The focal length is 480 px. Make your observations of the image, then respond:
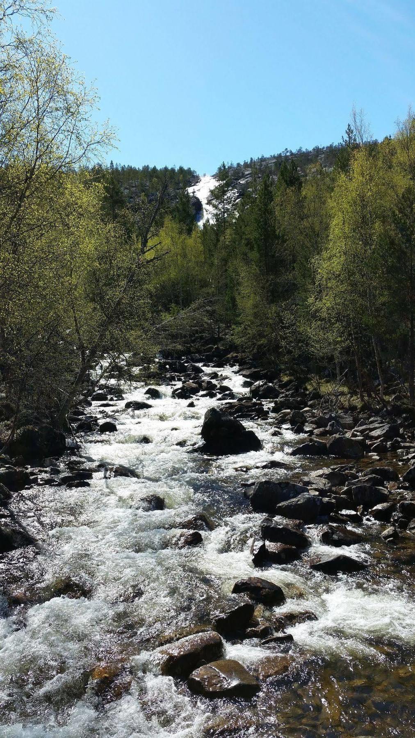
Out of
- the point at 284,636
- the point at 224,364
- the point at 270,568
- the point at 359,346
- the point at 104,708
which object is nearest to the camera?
the point at 104,708

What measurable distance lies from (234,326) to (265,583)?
29.8 metres

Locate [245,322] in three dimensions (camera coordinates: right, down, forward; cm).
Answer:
(275, -338, 3522)

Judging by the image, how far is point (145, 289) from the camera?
20.0 meters

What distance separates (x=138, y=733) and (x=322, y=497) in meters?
7.87

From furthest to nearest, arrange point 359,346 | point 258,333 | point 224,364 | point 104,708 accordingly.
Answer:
point 224,364 > point 258,333 > point 359,346 > point 104,708

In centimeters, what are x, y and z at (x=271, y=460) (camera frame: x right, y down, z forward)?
(225, 322, 1698)

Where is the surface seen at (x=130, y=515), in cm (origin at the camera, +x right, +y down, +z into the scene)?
(-199, 377, 1238)

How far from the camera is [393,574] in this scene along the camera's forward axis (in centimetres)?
916

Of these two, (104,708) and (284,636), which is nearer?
(104,708)

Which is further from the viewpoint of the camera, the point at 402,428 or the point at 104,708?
the point at 402,428

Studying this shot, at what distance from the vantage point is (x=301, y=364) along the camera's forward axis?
3136cm

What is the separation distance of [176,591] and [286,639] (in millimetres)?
2352

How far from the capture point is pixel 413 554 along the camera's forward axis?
9.90 meters

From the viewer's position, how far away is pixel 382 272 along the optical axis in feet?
64.3

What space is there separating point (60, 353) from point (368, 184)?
15.2 metres

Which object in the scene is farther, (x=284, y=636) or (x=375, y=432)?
(x=375, y=432)

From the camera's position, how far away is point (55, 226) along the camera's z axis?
12.2 metres

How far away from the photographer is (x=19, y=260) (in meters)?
11.0

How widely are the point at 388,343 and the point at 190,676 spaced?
1693 centimetres

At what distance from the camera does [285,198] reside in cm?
4584

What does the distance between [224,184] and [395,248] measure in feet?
174

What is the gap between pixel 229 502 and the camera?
528 inches
